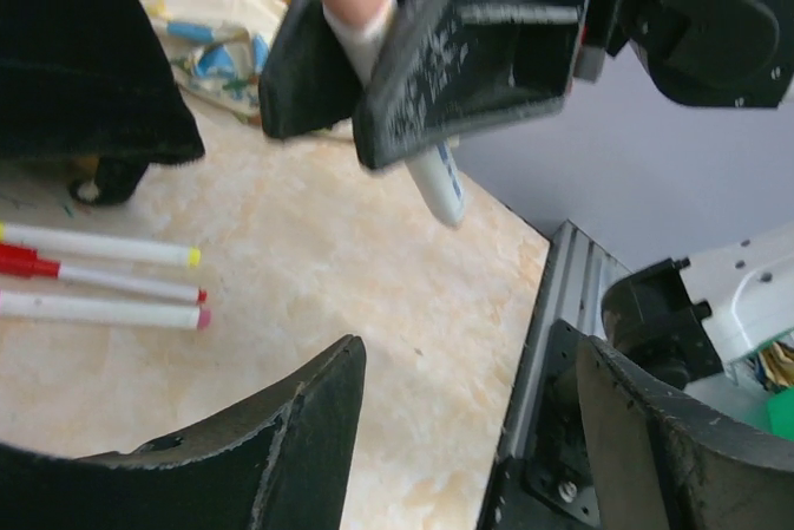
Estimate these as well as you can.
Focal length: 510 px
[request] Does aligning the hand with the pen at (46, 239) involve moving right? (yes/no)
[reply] No.
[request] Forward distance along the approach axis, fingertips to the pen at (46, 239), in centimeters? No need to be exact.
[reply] Around 11 centimeters.
